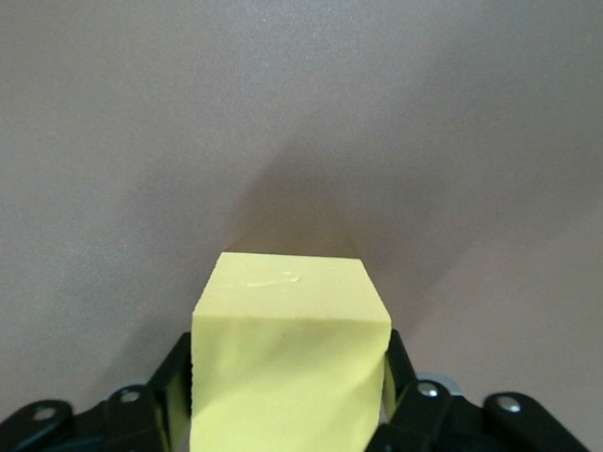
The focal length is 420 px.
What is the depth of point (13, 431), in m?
0.097
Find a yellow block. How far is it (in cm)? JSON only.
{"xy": [290, 330], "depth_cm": 12.8}
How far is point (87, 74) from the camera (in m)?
0.167
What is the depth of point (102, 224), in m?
0.179
